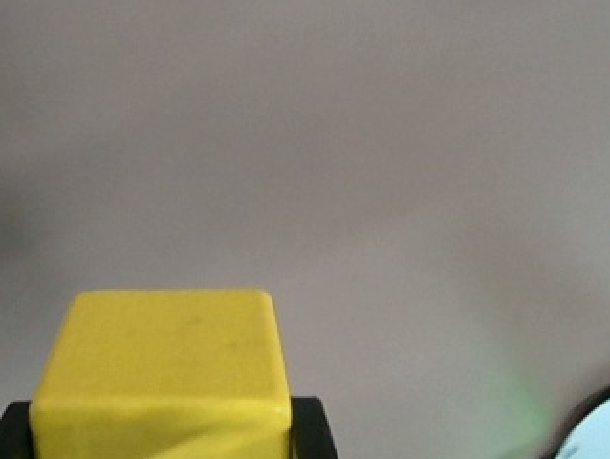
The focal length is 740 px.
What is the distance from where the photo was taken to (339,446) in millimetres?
618

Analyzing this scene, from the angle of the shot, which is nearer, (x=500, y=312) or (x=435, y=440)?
(x=500, y=312)

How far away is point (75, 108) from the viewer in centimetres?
41.7

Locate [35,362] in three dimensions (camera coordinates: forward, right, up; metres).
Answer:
(0.514, -0.191, -0.094)

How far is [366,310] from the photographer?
54.4cm

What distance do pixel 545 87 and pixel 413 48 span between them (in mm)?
91

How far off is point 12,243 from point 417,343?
0.30m

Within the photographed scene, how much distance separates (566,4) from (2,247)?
0.38 metres

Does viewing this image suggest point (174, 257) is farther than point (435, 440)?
No

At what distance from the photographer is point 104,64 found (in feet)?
1.33

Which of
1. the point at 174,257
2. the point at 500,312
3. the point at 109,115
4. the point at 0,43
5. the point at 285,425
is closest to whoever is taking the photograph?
the point at 285,425

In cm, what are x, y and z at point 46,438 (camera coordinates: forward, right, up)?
(13.7, -4.8, -3.9)

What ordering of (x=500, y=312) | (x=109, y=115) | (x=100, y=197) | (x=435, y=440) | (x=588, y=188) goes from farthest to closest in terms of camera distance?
(x=435, y=440) → (x=500, y=312) → (x=588, y=188) → (x=100, y=197) → (x=109, y=115)

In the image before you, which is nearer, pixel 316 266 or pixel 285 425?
pixel 285 425

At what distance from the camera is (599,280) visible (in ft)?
1.86

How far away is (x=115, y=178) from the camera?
44.7cm

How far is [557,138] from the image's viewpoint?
493 millimetres

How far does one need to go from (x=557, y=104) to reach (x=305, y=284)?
200 mm

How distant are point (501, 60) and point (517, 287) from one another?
0.18 m

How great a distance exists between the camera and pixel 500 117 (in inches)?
18.74

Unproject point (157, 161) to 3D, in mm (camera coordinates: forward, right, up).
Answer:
(447, -91, 42)

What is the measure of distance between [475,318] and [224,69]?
273 mm

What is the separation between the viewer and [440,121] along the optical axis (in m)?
0.47
